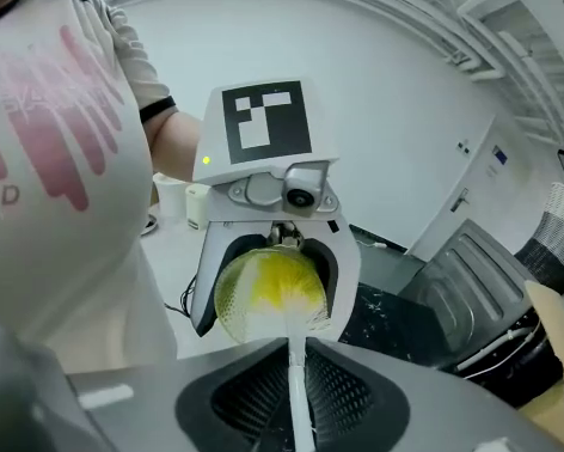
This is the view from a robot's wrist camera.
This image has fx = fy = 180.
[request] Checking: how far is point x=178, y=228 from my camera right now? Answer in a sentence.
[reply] The estimated depth of point x=178, y=228 from the camera is 66.9 inches.
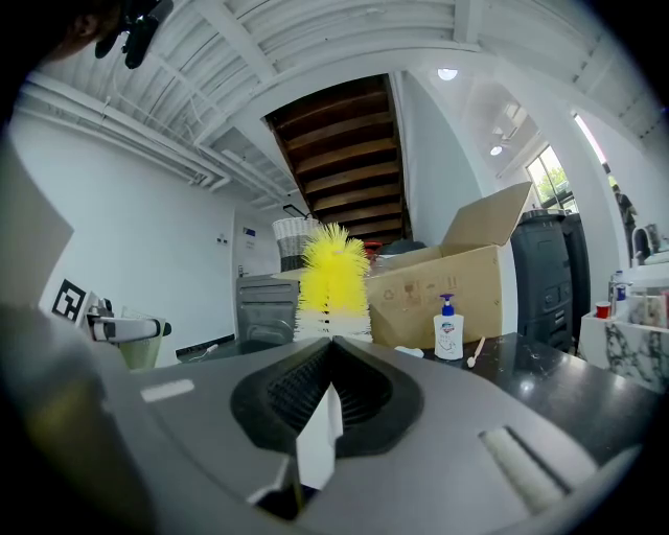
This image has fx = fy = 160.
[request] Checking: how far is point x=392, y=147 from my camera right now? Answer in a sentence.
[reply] The estimated depth of point x=392, y=147 from the camera is 55.8 inches.
